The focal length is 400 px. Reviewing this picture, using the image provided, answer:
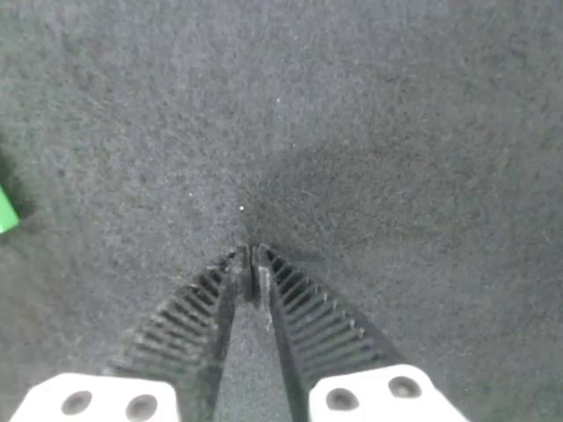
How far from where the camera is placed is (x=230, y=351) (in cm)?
13.7

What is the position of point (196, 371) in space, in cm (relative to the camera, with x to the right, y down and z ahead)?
(-1.6, 3.3, 8.0)

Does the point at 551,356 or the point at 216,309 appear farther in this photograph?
the point at 551,356

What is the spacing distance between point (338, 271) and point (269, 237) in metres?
0.03

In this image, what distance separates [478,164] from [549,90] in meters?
0.03

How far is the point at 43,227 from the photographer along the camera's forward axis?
12.2cm

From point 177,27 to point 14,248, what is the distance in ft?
0.27

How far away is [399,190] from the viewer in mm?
120

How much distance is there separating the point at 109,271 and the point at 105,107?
51mm

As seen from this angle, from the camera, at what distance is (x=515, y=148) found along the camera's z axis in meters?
0.12

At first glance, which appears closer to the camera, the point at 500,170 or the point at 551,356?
the point at 500,170

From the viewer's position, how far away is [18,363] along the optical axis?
136mm

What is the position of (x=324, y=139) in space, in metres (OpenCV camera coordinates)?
(0.014, -0.019, 0.115)

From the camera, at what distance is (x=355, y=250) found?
4.96 inches

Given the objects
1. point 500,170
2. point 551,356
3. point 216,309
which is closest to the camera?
point 216,309

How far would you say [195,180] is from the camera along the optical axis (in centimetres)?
11.8

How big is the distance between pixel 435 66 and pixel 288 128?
4.3 centimetres

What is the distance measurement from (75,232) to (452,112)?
11.7cm

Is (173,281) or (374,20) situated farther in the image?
(173,281)

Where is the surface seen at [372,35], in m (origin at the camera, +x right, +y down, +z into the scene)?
(0.026, -0.045, 0.107)

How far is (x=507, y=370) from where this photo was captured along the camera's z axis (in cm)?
14.1

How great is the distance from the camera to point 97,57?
4.25 inches

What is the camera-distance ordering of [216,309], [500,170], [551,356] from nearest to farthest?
1. [216,309]
2. [500,170]
3. [551,356]
